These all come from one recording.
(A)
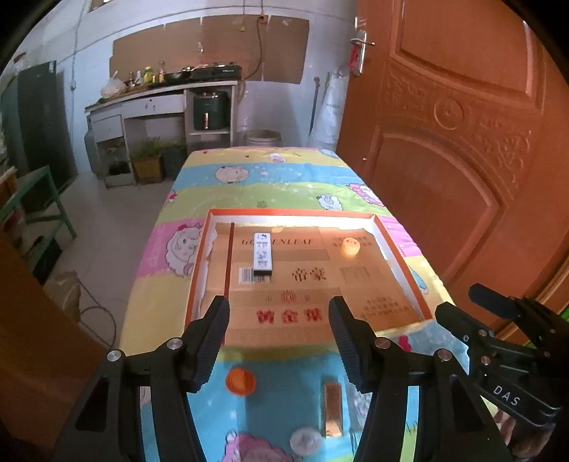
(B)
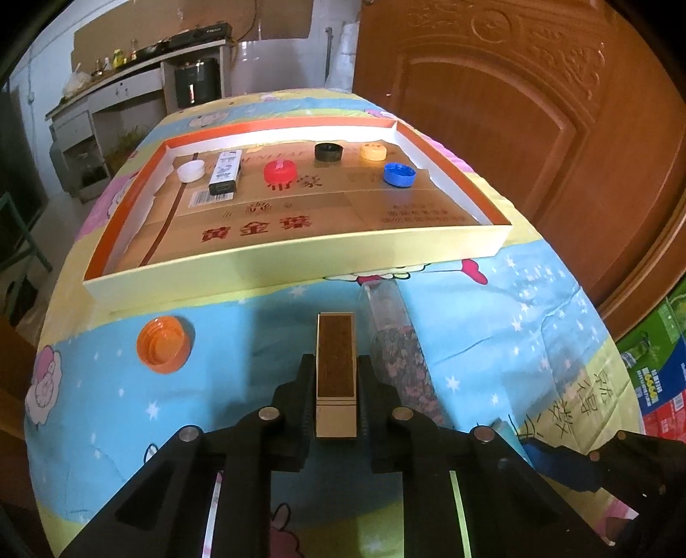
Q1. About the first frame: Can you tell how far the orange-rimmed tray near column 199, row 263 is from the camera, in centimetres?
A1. 27.7

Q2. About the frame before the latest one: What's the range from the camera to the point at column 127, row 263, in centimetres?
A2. 94.5

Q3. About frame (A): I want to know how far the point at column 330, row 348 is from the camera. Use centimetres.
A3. 21.7

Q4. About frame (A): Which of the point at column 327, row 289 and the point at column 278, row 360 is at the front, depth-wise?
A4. point at column 278, row 360

